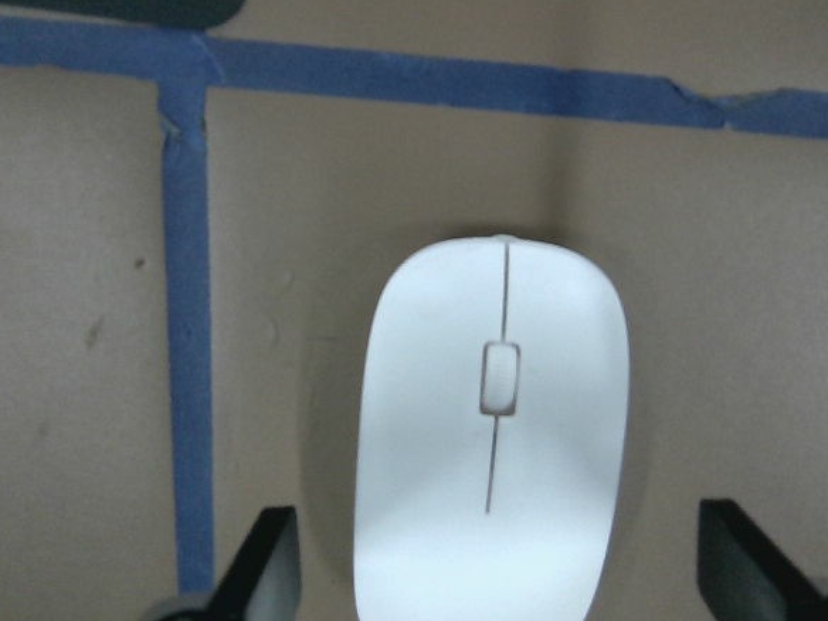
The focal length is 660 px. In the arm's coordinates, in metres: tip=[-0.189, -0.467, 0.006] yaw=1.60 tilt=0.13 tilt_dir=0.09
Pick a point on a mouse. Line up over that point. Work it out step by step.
Mouse: pixel (491, 440)
Spot straight below the gripper: (493, 518)
Error right in the picture ≈ -0.001 m
Error up in the picture ≈ 0.026 m
Picture right, in the arm's axes = (cos(yaw), sin(yaw)) = (cos(1.60), sin(1.60)) = (-0.029, 1.000)
Picture up, in the arm's axes = (-sin(yaw), cos(yaw)) = (-1.000, -0.029)
Move = error right × picture right + error up × picture up = -0.001 × (-0.029, 1.000) + 0.026 × (-1.000, -0.029) = (-0.026, -0.002) m
New position = tip + move = (-0.189, -0.467) + (-0.026, -0.002) = (-0.215, -0.469) m
Length of the move = √((-0.026)² + (-0.002)²) = 0.026 m
Already lined up (within 0.02 m)? 0.026 ≥ 0.02, so no
